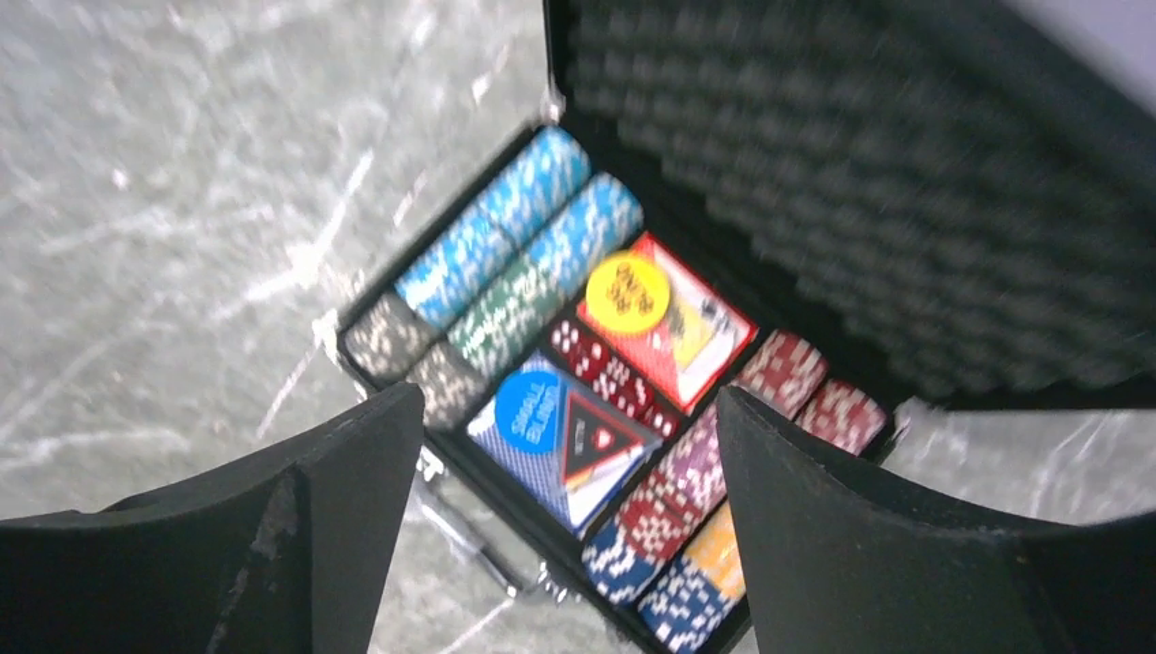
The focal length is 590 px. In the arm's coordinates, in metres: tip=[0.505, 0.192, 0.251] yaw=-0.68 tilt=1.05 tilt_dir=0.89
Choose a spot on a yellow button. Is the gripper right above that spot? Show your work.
Yellow button: at (627, 286)
Spot straight below the gripper: (582, 419)
Offset right in the image ≈ 0.027 m
Offset up in the image ≈ 0.078 m
Image right, in the arm's axes = (cos(yaw), sin(yaw)) = (cos(-0.68), sin(-0.68)) = (0.778, -0.629)
Image up, in the arm's axes = (-sin(yaw), cos(yaw)) = (0.629, 0.778)
Move = offset right × image right + offset up × image up = 0.027 × (0.778, -0.629) + 0.078 × (0.629, 0.778) = (0.070, 0.044) m
Target = tip + move = (0.505, 0.192) + (0.070, 0.044) = (0.575, 0.236) m
Length of the move = √(0.070² + 0.044²) = 0.083 m
Lined up (within 0.02 m)? 0.083 ≥ 0.02, so no
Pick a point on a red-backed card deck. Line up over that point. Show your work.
Red-backed card deck: at (685, 353)
Spot straight below the gripper: (582, 419)
Offset right in the image ≈ 0.062 m
Offset up in the image ≈ 0.040 m
Image right, in the arm's axes = (cos(yaw), sin(yaw)) = (cos(-0.68), sin(-0.68)) = (0.778, -0.629)
Image up, in the arm's axes = (-sin(yaw), cos(yaw)) = (0.629, 0.778)
Move = offset right × image right + offset up × image up = 0.062 × (0.778, -0.629) + 0.040 × (0.629, 0.778) = (0.073, -0.008) m
Target = tip + move = (0.505, 0.192) + (0.073, -0.008) = (0.578, 0.184) m
Length of the move = √(0.073² + (-0.008)²) = 0.073 m
Lined up before the move (within 0.02 m)? 0.073 ≥ 0.02, so no
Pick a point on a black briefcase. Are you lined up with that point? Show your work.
Black briefcase: at (877, 166)
Spot straight below the gripper: (582, 419)
Offset right in the image ≈ 0.116 m
Offset up in the image ≈ 0.092 m
Image right, in the arm's axes = (cos(yaw), sin(yaw)) = (cos(-0.68), sin(-0.68)) = (0.778, -0.629)
Image up, in the arm's axes = (-sin(yaw), cos(yaw)) = (0.629, 0.778)
Move = offset right × image right + offset up × image up = 0.116 × (0.778, -0.629) + 0.092 × (0.629, 0.778) = (0.148, -0.001) m
Target = tip + move = (0.505, 0.192) + (0.148, -0.001) = (0.653, 0.191) m
Length of the move = √(0.148² + (-0.001)²) = 0.148 m
Lined up (within 0.02 m)? 0.148 ≥ 0.02, so no
